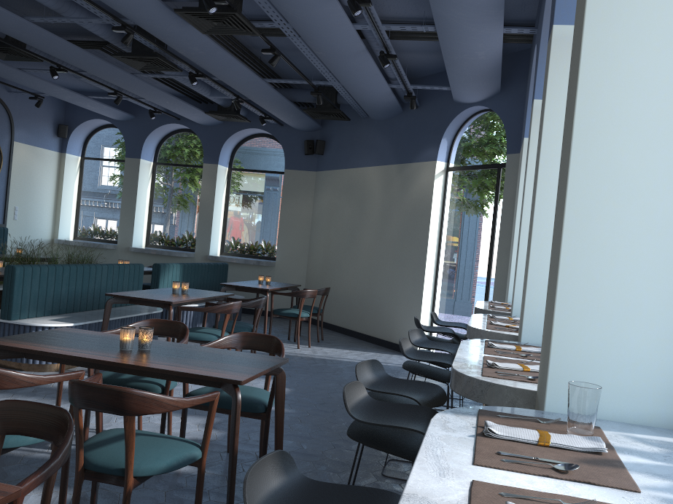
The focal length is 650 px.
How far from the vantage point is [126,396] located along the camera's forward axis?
8.26ft

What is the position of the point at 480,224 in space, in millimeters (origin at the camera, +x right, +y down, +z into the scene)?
(1840, -349, 8203)

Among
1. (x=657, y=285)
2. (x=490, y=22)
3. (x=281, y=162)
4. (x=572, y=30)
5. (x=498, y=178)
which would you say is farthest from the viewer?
(x=281, y=162)

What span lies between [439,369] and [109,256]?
9.75 m

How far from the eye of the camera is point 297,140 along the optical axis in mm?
11643

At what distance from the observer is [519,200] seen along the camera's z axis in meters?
6.51

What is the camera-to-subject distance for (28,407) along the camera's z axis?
2195 mm

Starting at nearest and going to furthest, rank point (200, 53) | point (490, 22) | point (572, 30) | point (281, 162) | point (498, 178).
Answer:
point (572, 30) → point (490, 22) → point (200, 53) → point (498, 178) → point (281, 162)

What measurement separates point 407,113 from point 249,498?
8336 mm

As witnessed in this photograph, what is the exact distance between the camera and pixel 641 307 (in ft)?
5.89

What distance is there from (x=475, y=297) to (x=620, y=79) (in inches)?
257

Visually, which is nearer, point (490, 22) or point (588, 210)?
point (588, 210)

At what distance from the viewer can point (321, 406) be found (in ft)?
18.5

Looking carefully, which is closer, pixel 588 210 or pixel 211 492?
pixel 588 210

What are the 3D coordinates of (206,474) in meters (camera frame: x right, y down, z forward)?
(-0.76, 1.31, 3.81)

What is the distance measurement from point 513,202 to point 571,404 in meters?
6.14

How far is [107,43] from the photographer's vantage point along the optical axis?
8666mm

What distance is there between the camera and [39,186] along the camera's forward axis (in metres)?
12.3

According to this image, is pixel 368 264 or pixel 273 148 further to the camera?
pixel 273 148

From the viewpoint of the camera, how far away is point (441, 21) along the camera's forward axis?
18.2 ft

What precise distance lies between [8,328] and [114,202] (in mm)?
7473

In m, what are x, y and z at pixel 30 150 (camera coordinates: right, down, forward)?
(-5.60, -1.86, 11.95)

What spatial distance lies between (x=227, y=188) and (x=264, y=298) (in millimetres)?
6047
